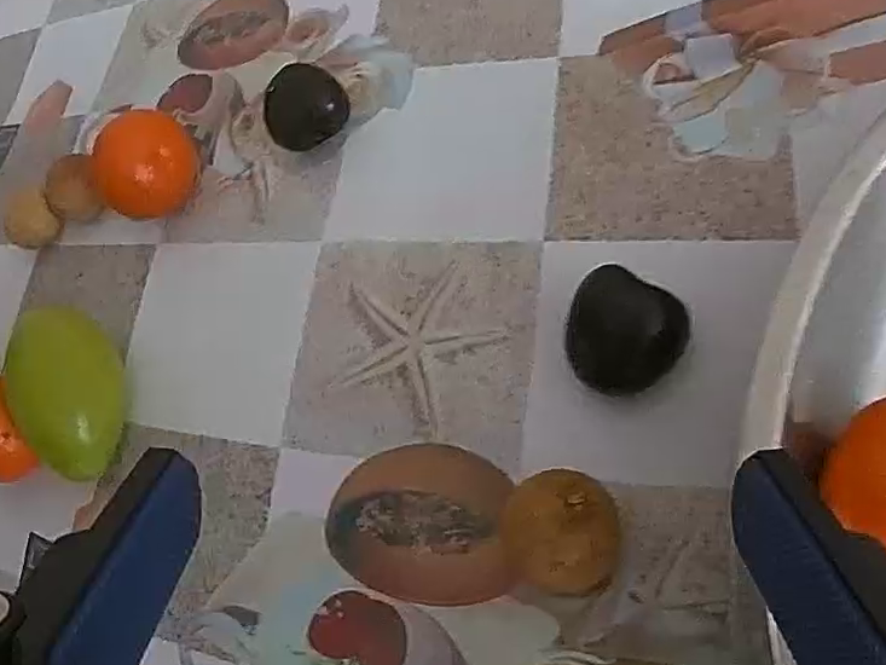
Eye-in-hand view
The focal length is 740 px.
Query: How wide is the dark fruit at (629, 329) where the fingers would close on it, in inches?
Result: 1.0 in.
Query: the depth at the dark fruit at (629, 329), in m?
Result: 0.159 m.
